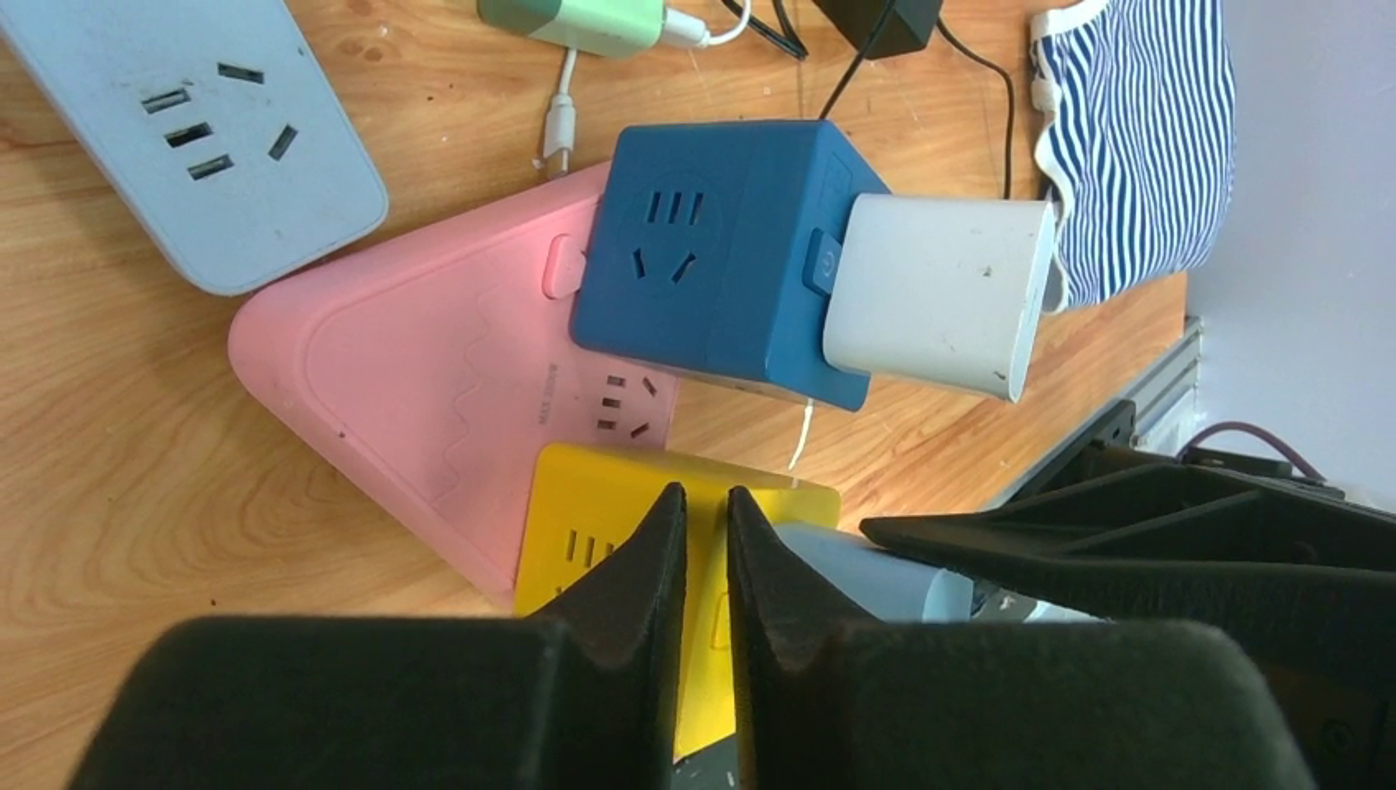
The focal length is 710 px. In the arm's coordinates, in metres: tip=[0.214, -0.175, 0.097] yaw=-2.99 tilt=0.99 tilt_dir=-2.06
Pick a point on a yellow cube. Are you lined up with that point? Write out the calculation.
Yellow cube: at (598, 484)
Going straight down, the gripper lands at: (617, 462)
Error right in the image ≈ -0.006 m
Error up in the image ≈ -0.004 m
Image right, in the arm's axes = (cos(yaw), sin(yaw)) = (cos(-2.99), sin(-2.99)) = (-0.989, -0.151)
Image up, in the arm's axes = (-sin(yaw), cos(yaw)) = (0.151, -0.989)
Move = error right × image right + error up × image up = -0.006 × (-0.989, -0.151) + (-0.004) × (0.151, -0.989) = (0.005, 0.005) m
Goal = tip + move = (0.214, -0.175) + (0.005, 0.005) = (0.219, -0.170) m
Length of the move = √(0.005² + 0.005²) = 0.007 m
Lined up (within 0.02 m)? 0.007 < 0.02, so yes
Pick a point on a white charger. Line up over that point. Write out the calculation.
White charger: at (947, 259)
Going straight down, the gripper lands at: (617, 462)
Error right in the image ≈ 0.047 m
Error up in the image ≈ 0.049 m
Image right, in the arm's axes = (cos(yaw), sin(yaw)) = (cos(-2.99), sin(-2.99)) = (-0.989, -0.151)
Image up, in the arm's axes = (-sin(yaw), cos(yaw)) = (0.151, -0.989)
Move = error right × image right + error up × image up = 0.047 × (-0.989, -0.151) + 0.049 × (0.151, -0.989) = (-0.039, -0.056) m
Goal = tip + move = (0.214, -0.175) + (-0.039, -0.056) = (0.175, -0.231) m
Length of the move = √((-0.039)² + (-0.056)²) = 0.068 m
Lined up to begin with (within 0.02 m)? 0.068 ≥ 0.02, so no
